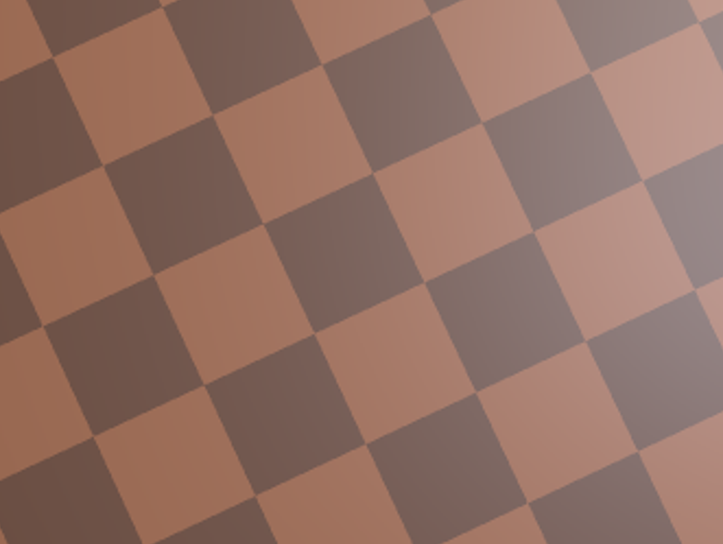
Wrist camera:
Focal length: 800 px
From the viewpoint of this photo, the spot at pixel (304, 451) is 150 mm away.
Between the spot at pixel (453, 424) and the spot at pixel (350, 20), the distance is 81 mm.
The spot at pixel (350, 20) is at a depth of 159 mm.
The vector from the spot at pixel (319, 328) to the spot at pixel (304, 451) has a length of 24 mm.
